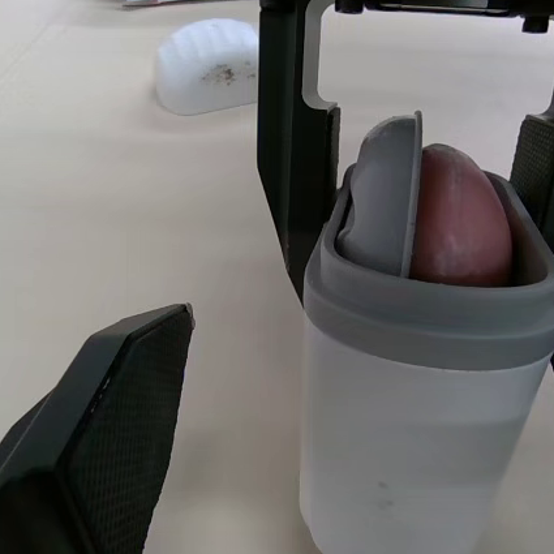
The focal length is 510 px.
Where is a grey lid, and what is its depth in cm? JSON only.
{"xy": [382, 189], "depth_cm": 8.1}
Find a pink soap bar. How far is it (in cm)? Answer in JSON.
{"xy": [460, 217], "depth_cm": 8.0}
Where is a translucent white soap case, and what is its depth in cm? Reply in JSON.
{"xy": [206, 69], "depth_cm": 23.3}
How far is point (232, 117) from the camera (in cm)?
23.4
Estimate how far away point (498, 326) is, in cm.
7.1
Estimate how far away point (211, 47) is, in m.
0.233
